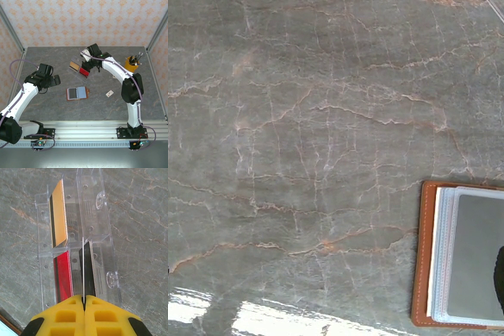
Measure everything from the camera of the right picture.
How big is the gap between the gripper tips and the card holder at column 475, row 259?

19.2 centimetres.

